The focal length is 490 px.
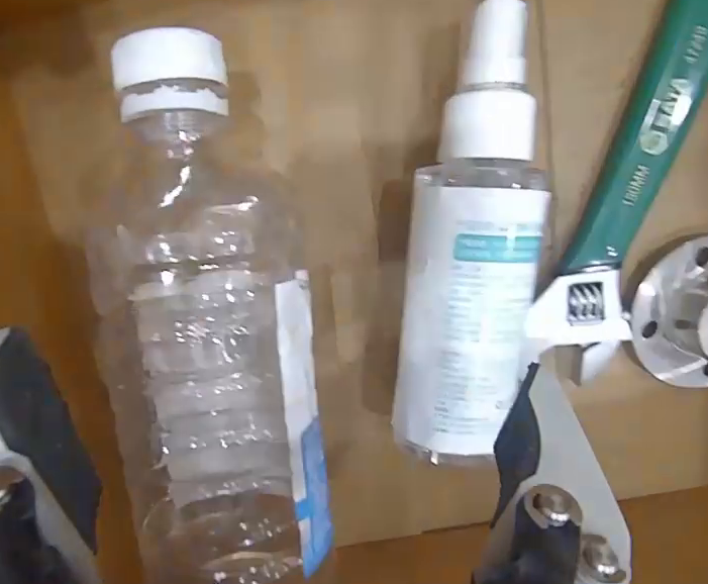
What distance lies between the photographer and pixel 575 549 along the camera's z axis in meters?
0.078

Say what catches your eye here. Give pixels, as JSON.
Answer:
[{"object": "clear water bottle", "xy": [204, 295]}]

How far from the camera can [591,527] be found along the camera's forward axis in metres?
0.085

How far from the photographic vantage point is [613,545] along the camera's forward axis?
8.4 cm

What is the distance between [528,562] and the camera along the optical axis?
0.246ft

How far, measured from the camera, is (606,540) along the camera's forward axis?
0.276 ft
